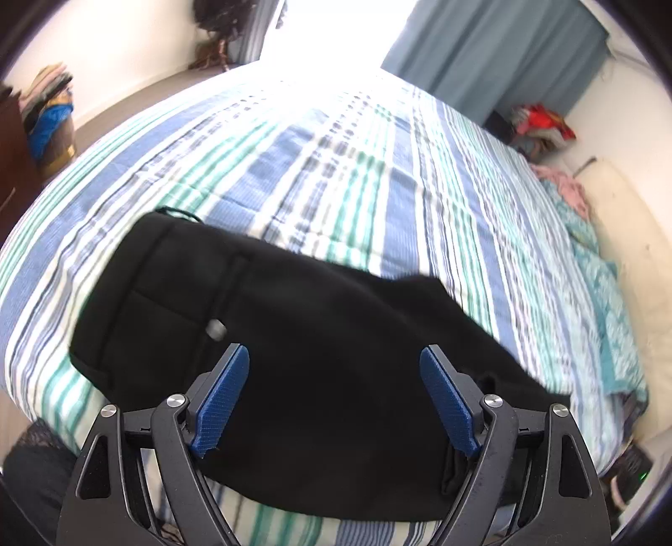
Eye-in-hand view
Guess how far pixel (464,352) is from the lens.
248 millimeters
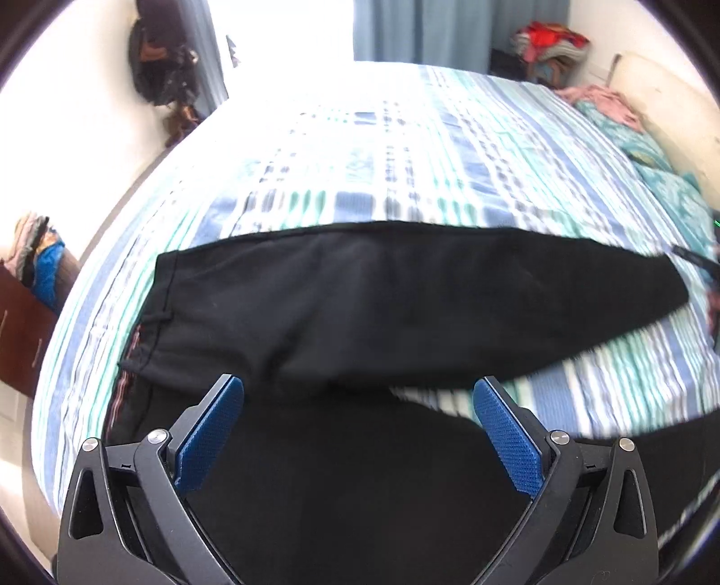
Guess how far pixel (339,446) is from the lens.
174 millimeters
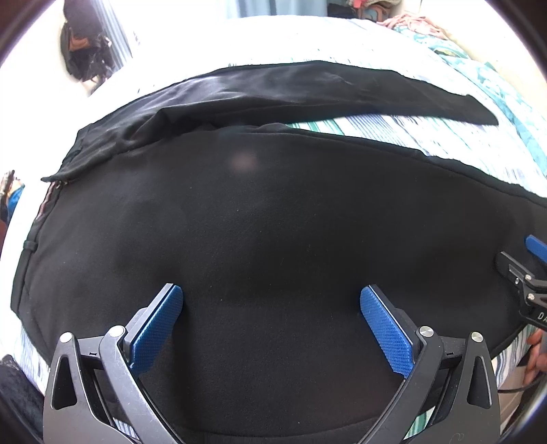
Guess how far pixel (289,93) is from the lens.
207 millimeters
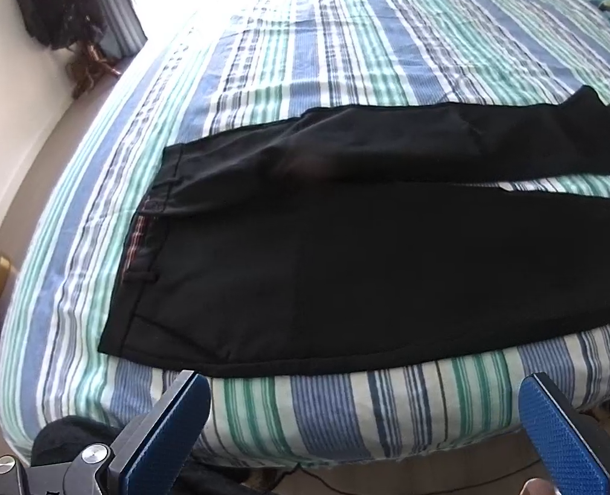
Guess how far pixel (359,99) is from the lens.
565 millimeters
